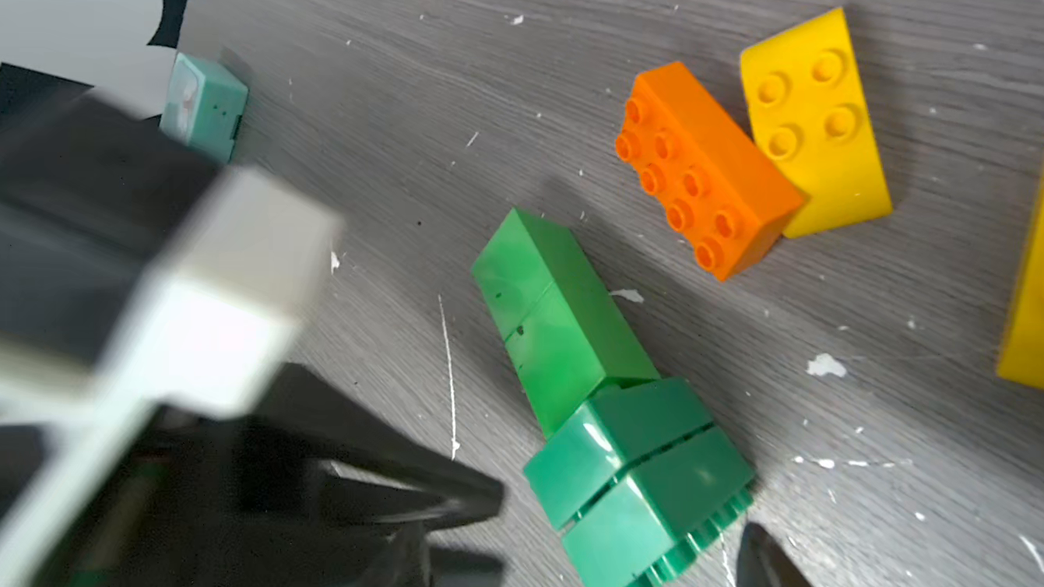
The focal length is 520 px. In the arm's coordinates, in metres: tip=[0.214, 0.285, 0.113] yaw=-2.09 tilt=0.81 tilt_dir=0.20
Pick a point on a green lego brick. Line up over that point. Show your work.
Green lego brick: at (625, 425)
Spot straight below the gripper: (763, 441)
Offset right in the picture ≈ -0.021 m
Offset up in the picture ≈ 0.011 m
Picture right, in the arm's axes = (cos(yaw), sin(yaw)) = (cos(-2.09), sin(-2.09)) = (-0.496, -0.868)
Picture up, in the arm's axes = (-sin(yaw), cos(yaw)) = (0.868, -0.496)
Move = offset right × picture right + offset up × picture up = -0.021 × (-0.496, -0.868) + 0.011 × (0.868, -0.496) = (0.020, 0.013) m
New position = tip + move = (0.214, 0.285) + (0.020, 0.013) = (0.234, 0.298) m
Distance to move = √(0.020² + 0.013²) = 0.024 m
Lined up before the move (within 0.02 m)? 0.024 ≥ 0.02, so no
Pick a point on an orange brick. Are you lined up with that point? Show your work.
Orange brick: at (723, 191)
Spot straight below the gripper: (763, 441)
Offset right in the picture ≈ 0.001 m
Offset up in the picture ≈ 0.073 m
Picture right, in the arm's axes = (cos(yaw), sin(yaw)) = (cos(-2.09), sin(-2.09)) = (-0.496, -0.868)
Picture up, in the arm's axes = (-sin(yaw), cos(yaw)) = (0.868, -0.496)
Move = offset right × picture right + offset up × picture up = 0.001 × (-0.496, -0.868) + 0.073 × (0.868, -0.496) = (0.063, -0.037) m
New position = tip + move = (0.214, 0.285) + (0.063, -0.037) = (0.277, 0.248) m
Distance to move = √(0.063² + (-0.037)²) = 0.073 m
Lined up (within 0.02 m)? 0.073 ≥ 0.02, so no
